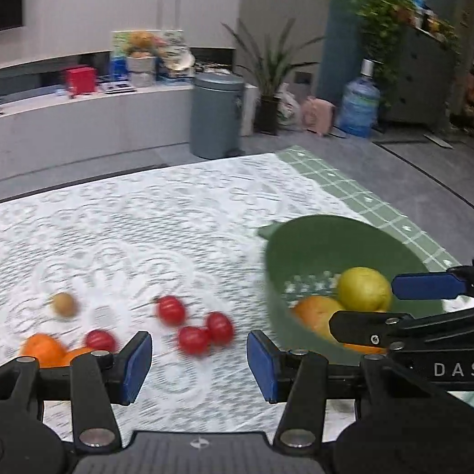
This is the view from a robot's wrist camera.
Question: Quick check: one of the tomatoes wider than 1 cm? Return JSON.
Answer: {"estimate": true}

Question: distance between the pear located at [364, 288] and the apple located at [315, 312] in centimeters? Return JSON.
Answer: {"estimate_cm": 7.6}

